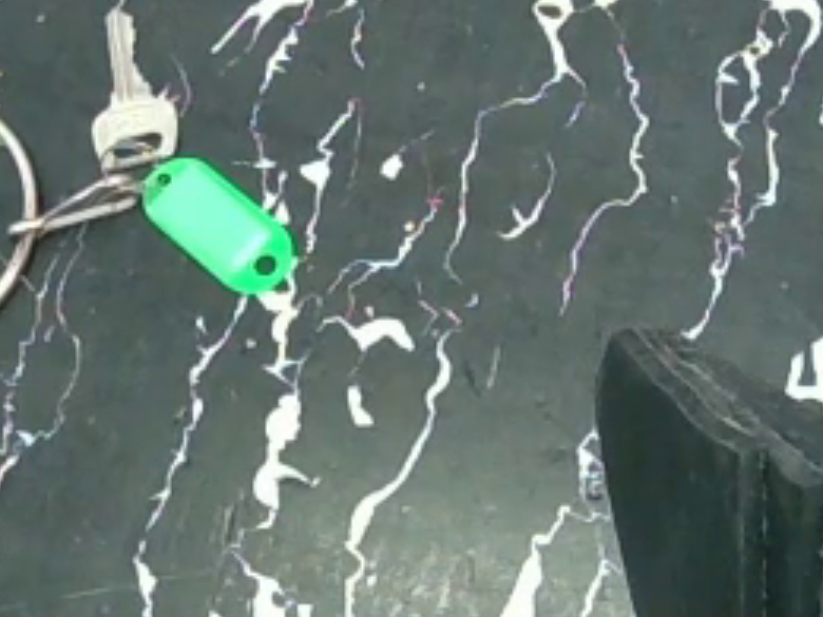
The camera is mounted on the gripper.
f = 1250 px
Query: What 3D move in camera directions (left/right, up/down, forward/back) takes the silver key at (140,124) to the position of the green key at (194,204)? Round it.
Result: 2 cm right / 2 cm down / 1 cm back.
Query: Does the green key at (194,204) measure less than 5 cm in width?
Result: Yes.
